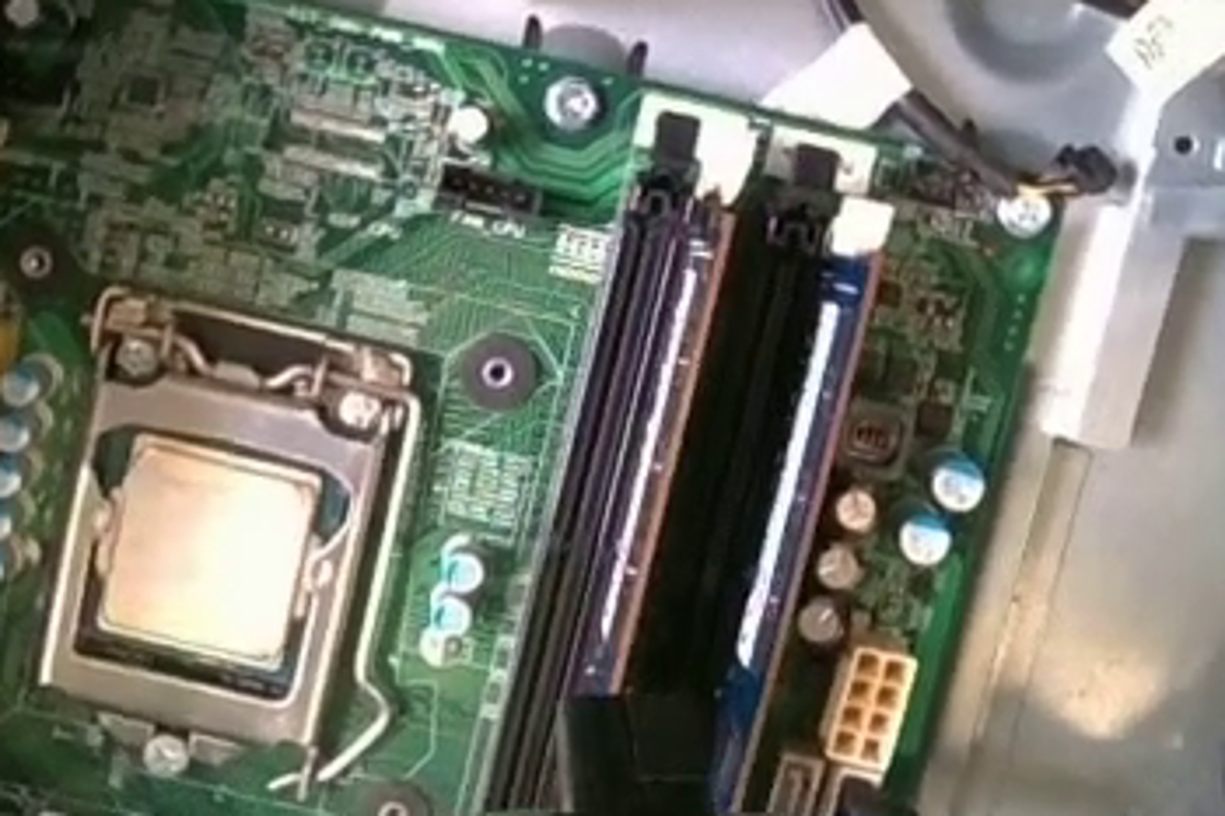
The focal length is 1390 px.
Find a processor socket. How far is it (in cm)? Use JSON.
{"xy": [239, 502], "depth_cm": 21.5}
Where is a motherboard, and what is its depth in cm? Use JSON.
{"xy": [152, 397], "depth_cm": 21.5}
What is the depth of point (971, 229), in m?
0.216
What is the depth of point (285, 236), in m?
0.217
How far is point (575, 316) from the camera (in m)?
0.217
